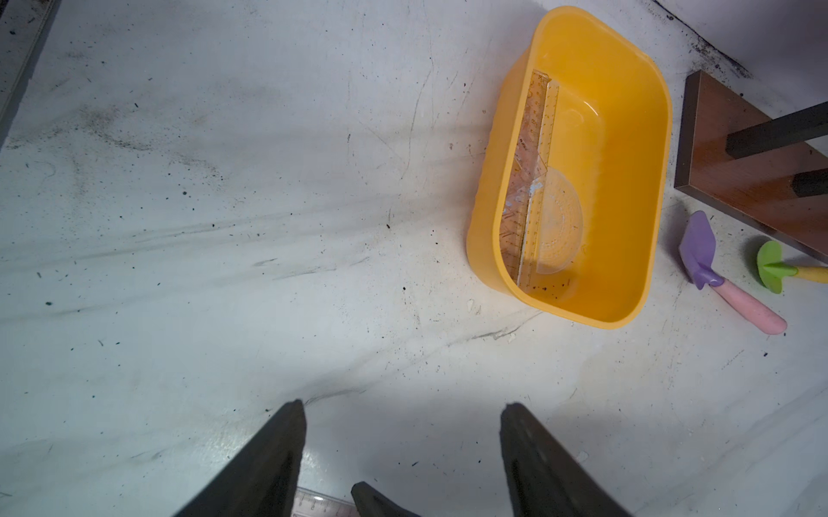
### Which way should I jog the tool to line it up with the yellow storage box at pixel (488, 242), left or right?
right

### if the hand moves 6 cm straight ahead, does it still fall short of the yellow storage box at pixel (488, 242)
yes

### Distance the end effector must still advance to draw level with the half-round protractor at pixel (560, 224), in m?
0.227 m

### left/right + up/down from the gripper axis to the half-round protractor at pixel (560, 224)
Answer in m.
0.163 m right, 0.024 m down

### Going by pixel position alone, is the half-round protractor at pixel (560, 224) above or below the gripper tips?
above

